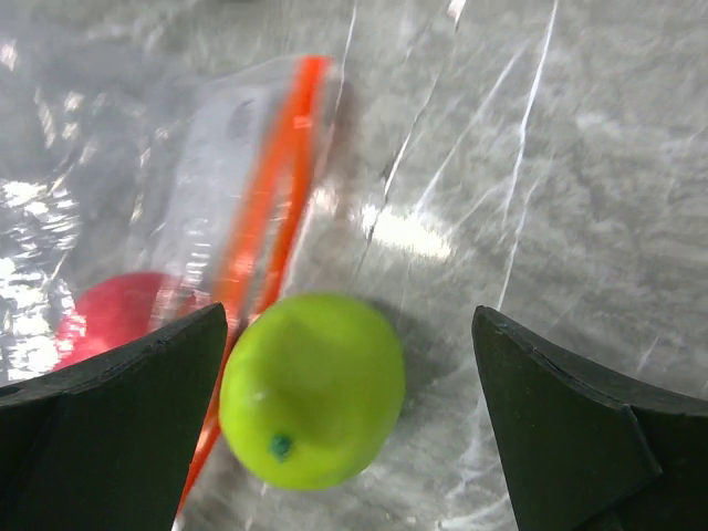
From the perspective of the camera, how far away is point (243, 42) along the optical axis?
0.829 feet

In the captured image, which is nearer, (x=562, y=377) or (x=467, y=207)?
(x=562, y=377)

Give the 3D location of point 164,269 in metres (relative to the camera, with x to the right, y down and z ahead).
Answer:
(-0.122, 0.004, 0.267)

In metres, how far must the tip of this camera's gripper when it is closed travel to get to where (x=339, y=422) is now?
0.04

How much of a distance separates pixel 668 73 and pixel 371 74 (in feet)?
0.45

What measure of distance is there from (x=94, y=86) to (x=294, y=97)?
0.15m

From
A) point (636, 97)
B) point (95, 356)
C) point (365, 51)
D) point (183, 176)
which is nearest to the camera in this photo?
point (95, 356)

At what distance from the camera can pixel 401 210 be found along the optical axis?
22.2cm

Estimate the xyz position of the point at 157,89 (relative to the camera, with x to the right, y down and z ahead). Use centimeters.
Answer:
(-12.9, -10.9, 27.1)

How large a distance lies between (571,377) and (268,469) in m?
0.12

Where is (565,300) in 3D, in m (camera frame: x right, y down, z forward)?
(0.093, 0.017, 0.198)

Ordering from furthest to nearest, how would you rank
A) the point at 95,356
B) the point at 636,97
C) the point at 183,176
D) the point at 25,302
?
the point at 25,302 > the point at 183,176 > the point at 636,97 > the point at 95,356

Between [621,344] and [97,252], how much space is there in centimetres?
30.5

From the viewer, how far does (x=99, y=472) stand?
0.08 m

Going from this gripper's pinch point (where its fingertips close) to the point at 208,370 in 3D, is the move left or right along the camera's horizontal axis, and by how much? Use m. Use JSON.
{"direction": "left", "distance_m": 0.042}

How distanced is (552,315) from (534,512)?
118 mm

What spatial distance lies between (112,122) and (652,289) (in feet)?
1.05

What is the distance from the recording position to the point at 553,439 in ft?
0.29

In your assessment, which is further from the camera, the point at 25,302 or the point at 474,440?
the point at 25,302

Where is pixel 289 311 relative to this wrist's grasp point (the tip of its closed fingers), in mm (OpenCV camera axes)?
(-25, 2, 33)

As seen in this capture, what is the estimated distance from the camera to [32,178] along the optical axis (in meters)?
0.30

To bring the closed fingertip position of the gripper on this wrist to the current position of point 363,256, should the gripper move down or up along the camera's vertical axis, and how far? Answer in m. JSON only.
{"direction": "up", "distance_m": 0.022}

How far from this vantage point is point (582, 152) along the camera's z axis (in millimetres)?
197

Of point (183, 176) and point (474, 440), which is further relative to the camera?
point (183, 176)

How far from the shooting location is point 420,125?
22.0cm

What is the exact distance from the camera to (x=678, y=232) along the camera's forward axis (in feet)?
0.61

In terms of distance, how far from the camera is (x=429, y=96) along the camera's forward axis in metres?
0.22
